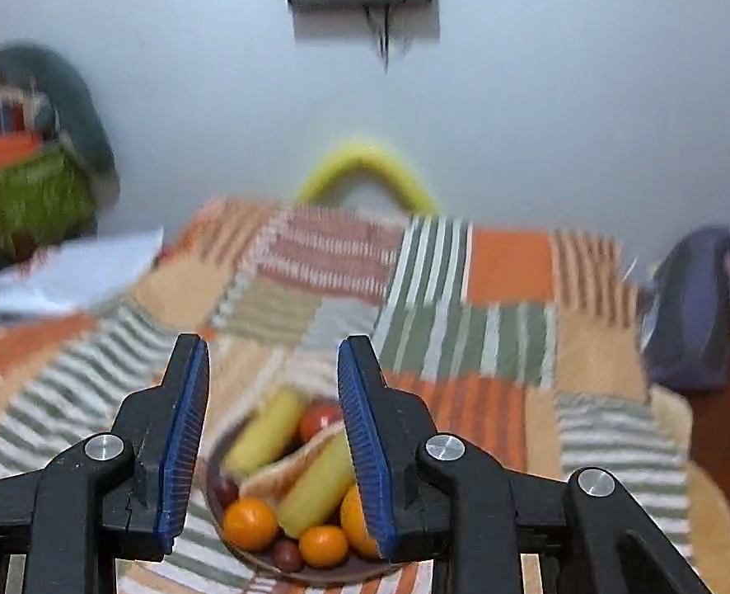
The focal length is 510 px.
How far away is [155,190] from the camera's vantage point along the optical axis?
5.389 ft

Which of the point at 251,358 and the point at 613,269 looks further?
the point at 613,269

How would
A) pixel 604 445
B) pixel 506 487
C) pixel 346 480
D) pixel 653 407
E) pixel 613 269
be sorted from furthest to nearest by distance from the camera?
pixel 613 269 > pixel 653 407 > pixel 604 445 > pixel 346 480 > pixel 506 487

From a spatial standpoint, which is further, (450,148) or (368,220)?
(450,148)

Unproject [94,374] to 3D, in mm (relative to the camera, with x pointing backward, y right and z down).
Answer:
(-479, -279, 89)

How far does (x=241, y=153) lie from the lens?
4.981 feet

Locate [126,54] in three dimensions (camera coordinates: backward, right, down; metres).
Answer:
(-1.402, -0.766, -0.789)

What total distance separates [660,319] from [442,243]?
949mm

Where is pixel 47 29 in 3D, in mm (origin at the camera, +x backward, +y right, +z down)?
(-1384, -1119, -951)

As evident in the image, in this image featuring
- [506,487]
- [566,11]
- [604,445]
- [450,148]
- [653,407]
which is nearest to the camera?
[506,487]

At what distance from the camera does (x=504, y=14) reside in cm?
117.7

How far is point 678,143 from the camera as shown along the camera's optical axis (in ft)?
4.09

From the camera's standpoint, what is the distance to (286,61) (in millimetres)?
1347

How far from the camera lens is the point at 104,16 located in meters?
1.34

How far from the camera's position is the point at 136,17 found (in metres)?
1.33

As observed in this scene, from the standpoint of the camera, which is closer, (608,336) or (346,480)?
(346,480)

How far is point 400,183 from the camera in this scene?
1.45 metres

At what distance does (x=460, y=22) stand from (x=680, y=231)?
3.036ft

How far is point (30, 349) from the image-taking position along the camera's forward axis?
493mm

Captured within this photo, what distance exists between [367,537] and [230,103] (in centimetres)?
140.6

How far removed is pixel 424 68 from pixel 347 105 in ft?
0.82

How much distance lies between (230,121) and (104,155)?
0.48 metres

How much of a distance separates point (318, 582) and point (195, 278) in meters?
0.44
